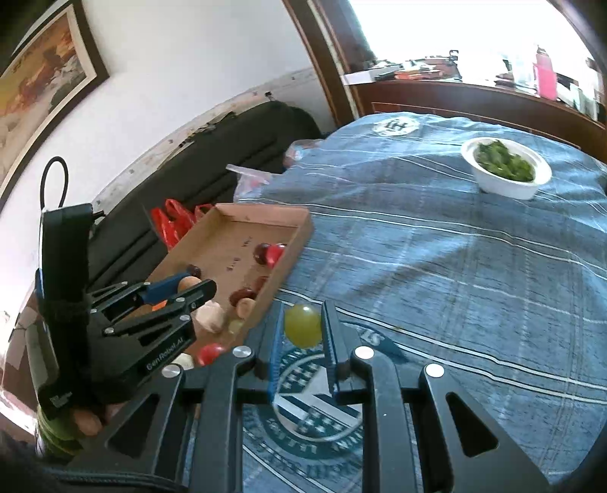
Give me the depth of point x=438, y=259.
8.8 inches

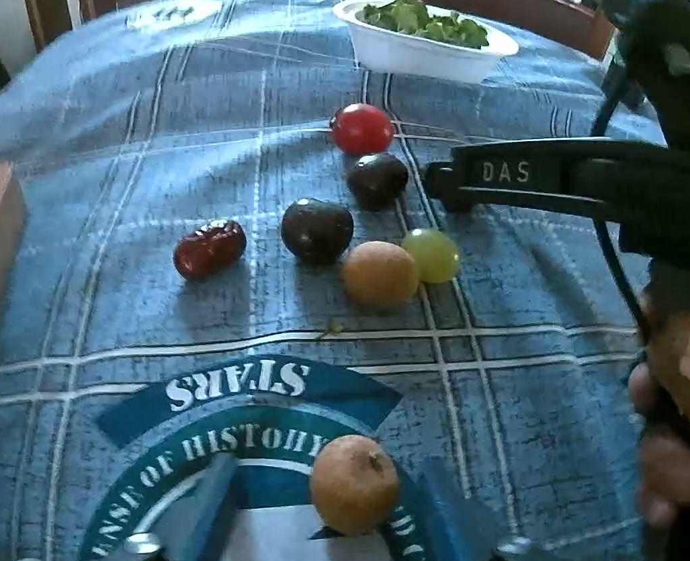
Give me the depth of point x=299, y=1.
18.5 inches

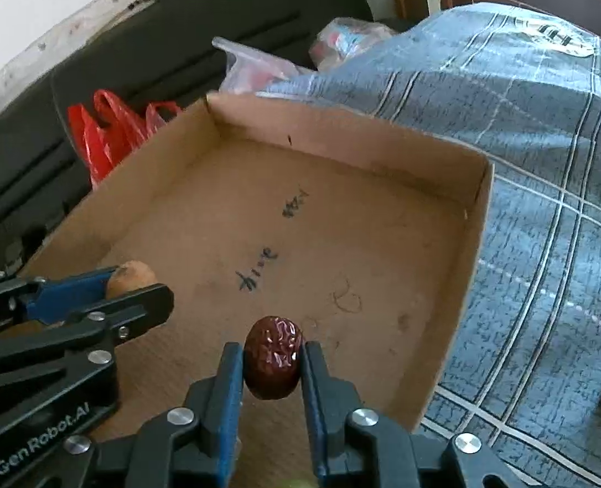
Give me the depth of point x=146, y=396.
5.4 inches

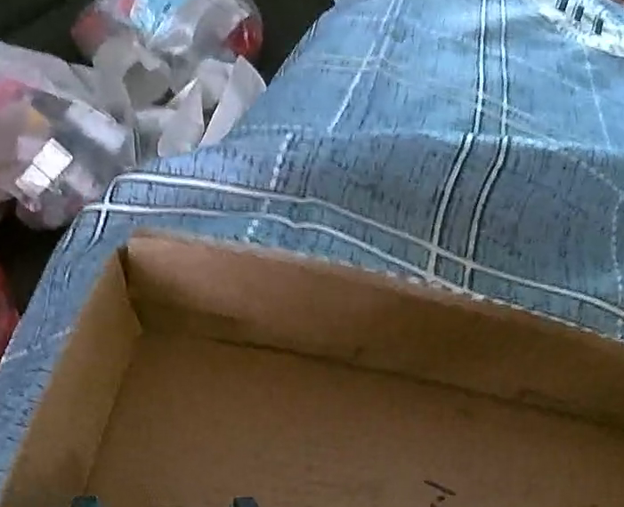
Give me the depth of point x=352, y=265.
5.8 inches

